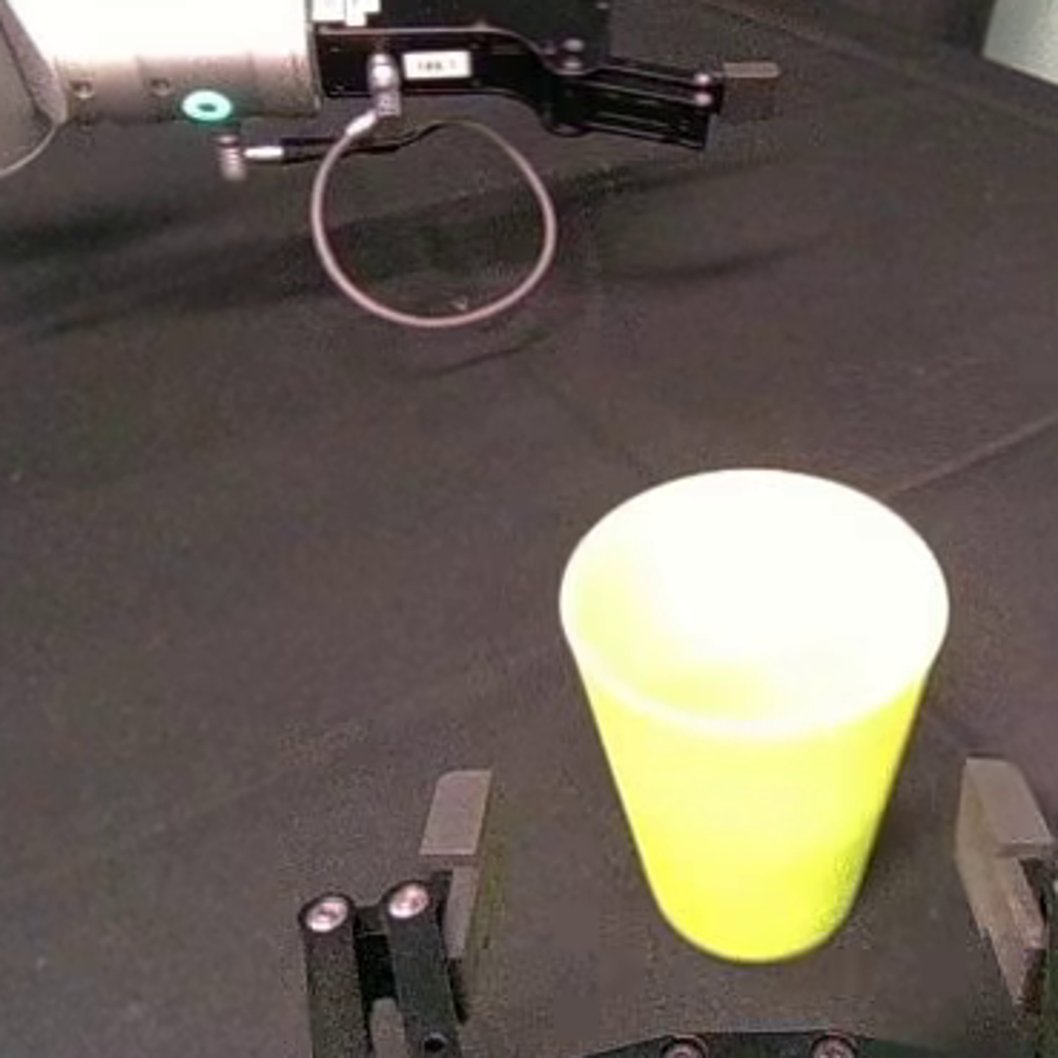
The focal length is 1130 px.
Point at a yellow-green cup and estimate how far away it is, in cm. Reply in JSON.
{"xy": [755, 617], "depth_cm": 21.5}
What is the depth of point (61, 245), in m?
0.500
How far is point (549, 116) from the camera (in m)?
0.375
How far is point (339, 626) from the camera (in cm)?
30.3
